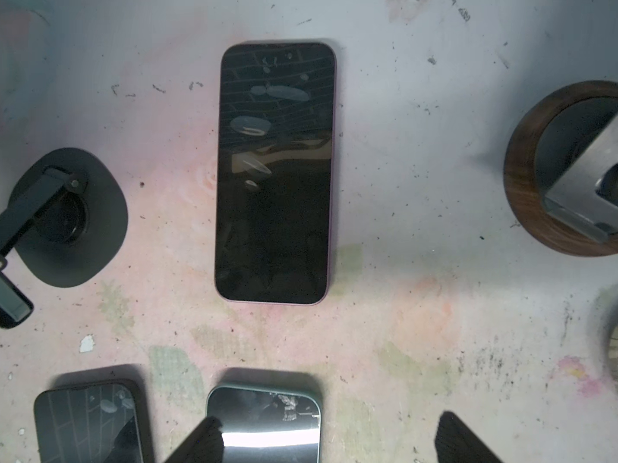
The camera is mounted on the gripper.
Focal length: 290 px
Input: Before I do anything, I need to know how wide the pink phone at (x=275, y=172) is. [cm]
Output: 7.1 centimeters
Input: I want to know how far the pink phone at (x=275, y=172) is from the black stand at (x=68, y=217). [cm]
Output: 13.9 centimeters
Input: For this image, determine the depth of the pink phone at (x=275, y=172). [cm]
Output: 17.6 centimeters
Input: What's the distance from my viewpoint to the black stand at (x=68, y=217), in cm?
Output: 18.8 centimeters
